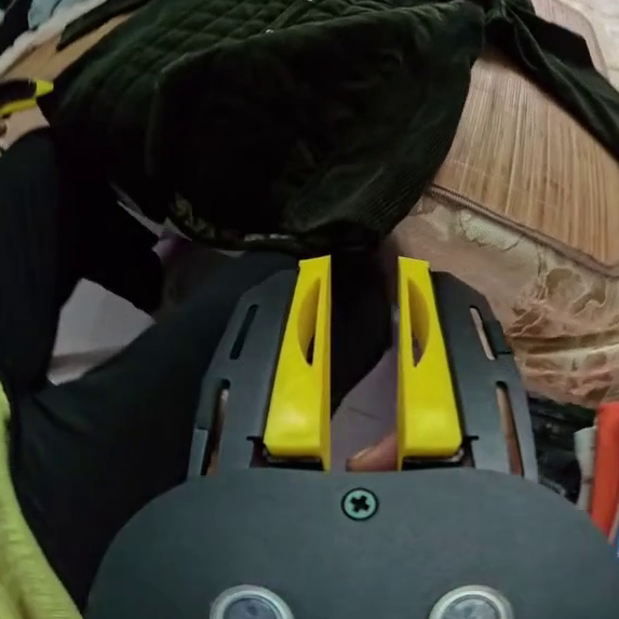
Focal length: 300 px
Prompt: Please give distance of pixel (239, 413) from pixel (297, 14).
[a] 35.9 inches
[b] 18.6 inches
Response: b

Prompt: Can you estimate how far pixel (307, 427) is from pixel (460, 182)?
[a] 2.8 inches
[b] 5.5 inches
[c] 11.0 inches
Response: c

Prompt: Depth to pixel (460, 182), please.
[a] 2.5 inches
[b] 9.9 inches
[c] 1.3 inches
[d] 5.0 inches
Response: b

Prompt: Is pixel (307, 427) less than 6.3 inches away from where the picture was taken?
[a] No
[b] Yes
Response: b

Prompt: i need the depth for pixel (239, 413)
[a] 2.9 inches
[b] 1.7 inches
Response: a

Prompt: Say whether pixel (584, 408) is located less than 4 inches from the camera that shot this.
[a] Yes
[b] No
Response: b

